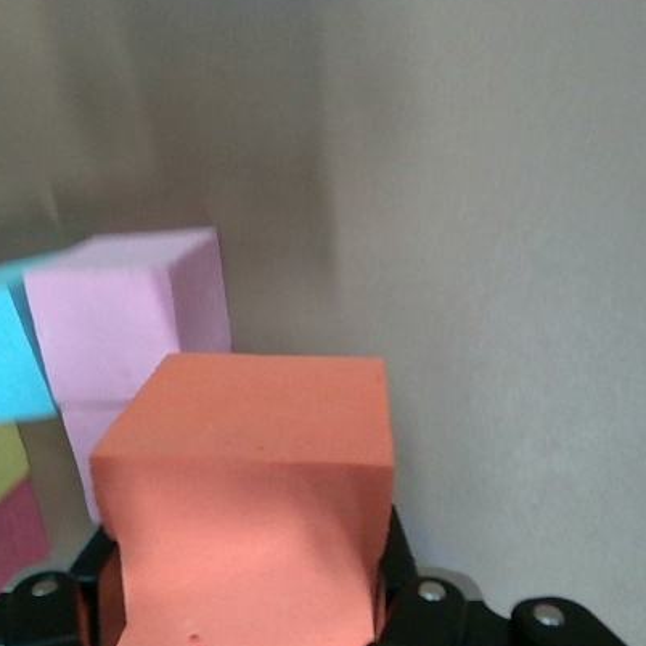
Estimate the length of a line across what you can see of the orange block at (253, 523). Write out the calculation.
Actual size ≈ 6.0 cm
Endpoints: (101, 518), (385, 528)
Apparent size = √((385 - 101)² + (528 - 518)²) = 284 px
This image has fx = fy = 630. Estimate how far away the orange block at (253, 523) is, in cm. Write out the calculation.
Depth = focal length × actual size / apparent size = 630 × 6.0 / 284 = 13.3 cm
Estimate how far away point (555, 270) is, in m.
0.27
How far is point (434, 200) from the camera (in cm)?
26.4
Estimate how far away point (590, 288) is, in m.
0.26
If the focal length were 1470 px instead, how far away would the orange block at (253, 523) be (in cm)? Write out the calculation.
Depth = focal length × actual size / apparent size = 1470 × 6.0 / 284 = 31.1 cm
